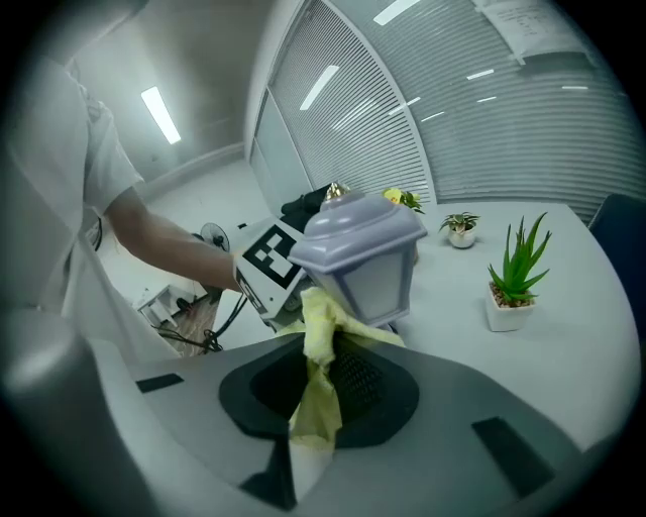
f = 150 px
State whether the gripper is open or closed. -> The gripper looks closed on a piece of cloth.
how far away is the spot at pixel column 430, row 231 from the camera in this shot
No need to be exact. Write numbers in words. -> Forty centimetres.
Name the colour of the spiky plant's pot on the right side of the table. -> The pot is white.
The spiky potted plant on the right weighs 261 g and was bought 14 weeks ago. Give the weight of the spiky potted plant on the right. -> 261 g
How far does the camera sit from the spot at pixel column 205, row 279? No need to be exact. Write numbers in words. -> Nineteen centimetres.
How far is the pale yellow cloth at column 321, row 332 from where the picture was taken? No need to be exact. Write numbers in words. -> Nine centimetres.
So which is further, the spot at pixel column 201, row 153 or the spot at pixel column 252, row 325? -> The spot at pixel column 201, row 153.
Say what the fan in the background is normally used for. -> Moving air to cool people
